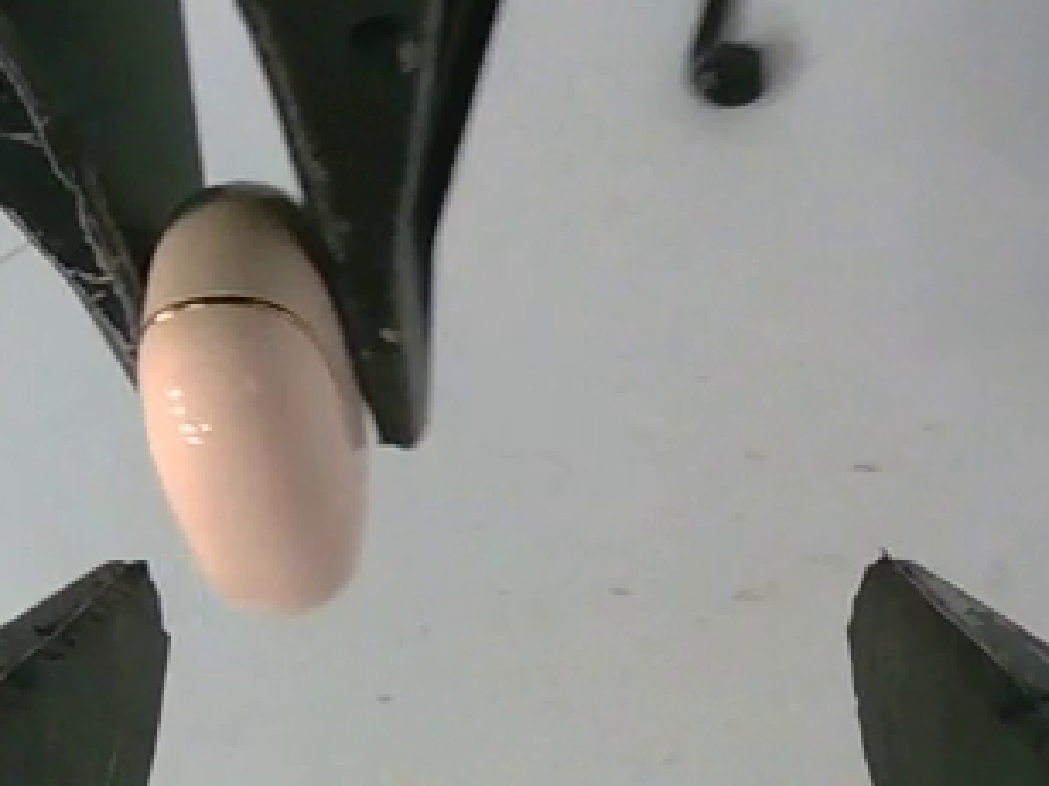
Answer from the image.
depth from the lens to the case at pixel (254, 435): 17cm.
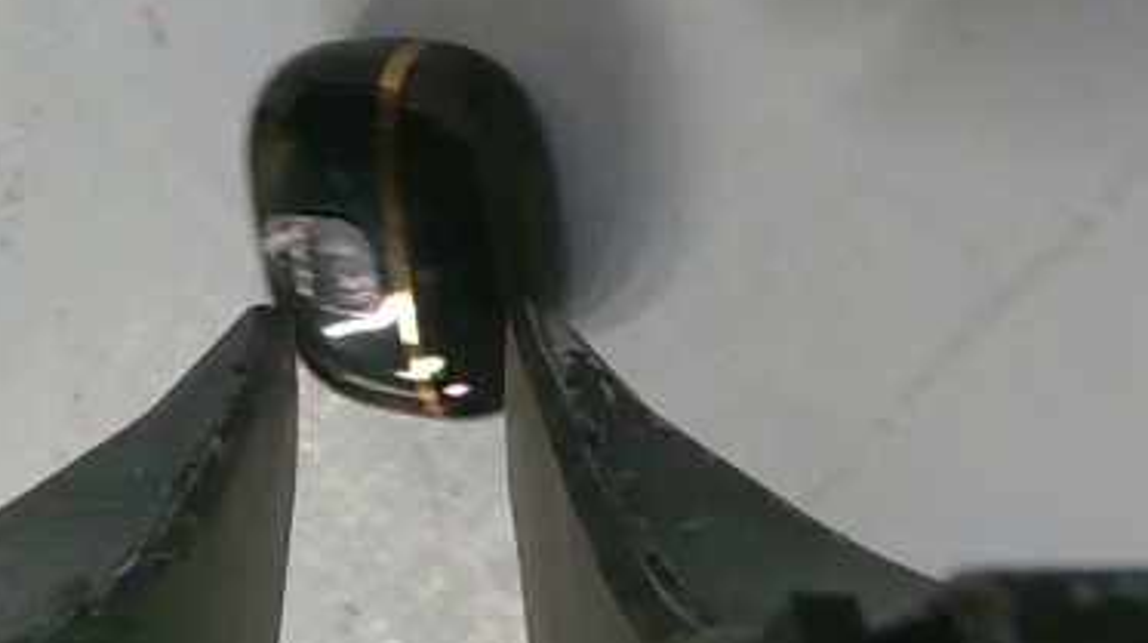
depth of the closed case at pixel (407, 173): 17cm.
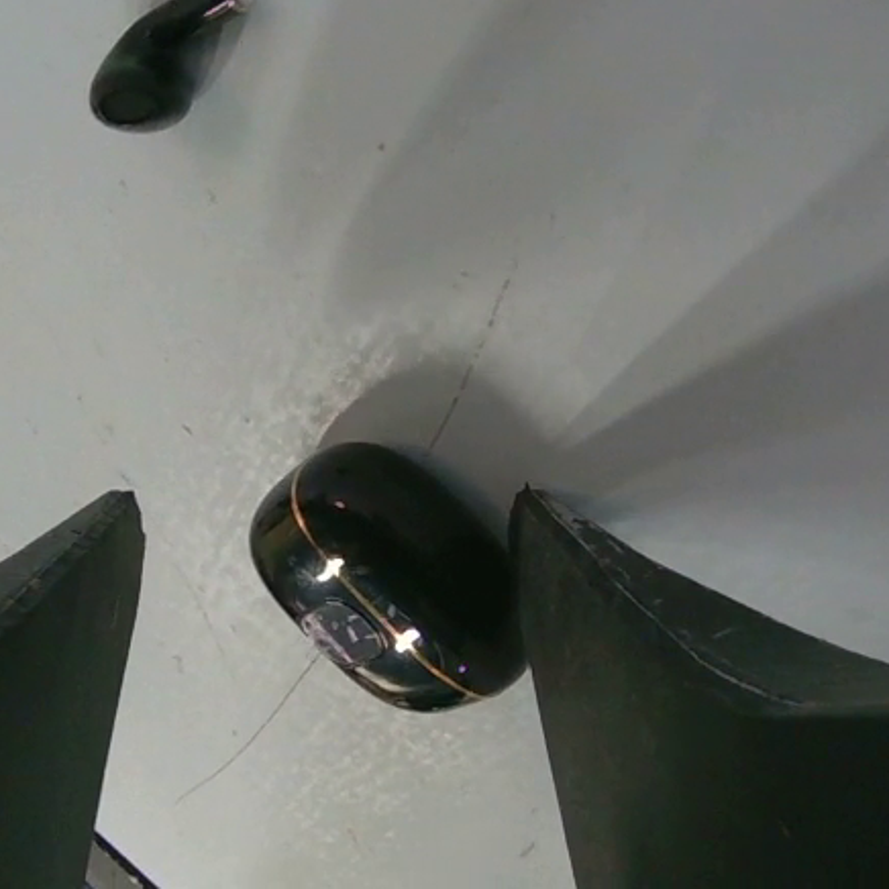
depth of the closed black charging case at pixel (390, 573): 14cm.
